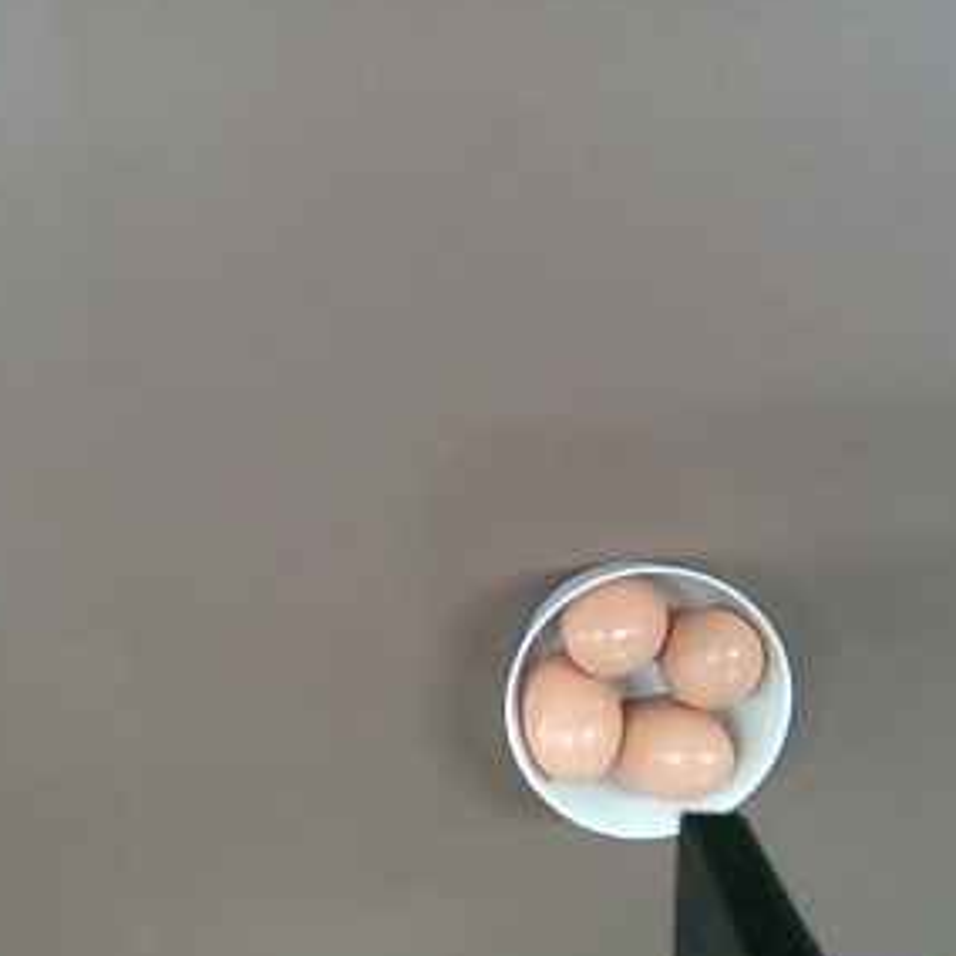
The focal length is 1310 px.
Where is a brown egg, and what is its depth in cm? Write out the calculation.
Position in the image: (567, 711)
Edge pixels: (572, 668), (572, 782)
Span in the image = 782 - 668 = 114 px
True span ~ 4.6 cm
Depth = focal length * true span / span in the image = 1310 * 4.6 / 114 = 52.9 cm
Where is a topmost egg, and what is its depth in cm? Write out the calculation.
Position in the image: (621, 621)
Edge pixels: (571, 651), (664, 605)
Span in the image = sqrt((664 - 571)**2 + (651 - 605)**2) = 104 px
True span ~ 4.3 cm
Depth = focal length * true span / span in the image = 1310 * 4.3 / 104 = 54.2 cm
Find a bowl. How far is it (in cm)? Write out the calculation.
Position in the image: (597, 806)
Edge pixels: (603, 834), (692, 569)
Span in the image = sqrt((692 - 603)**2 + (834 - 569)**2) = 280 px
True span ~ 11.6 cm
Depth = focal length * true span / span in the image = 1310 * 11.6 / 280 = 54.3 cm
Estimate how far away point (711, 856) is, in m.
0.133
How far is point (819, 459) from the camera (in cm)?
56.9
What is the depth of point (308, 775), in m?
0.584
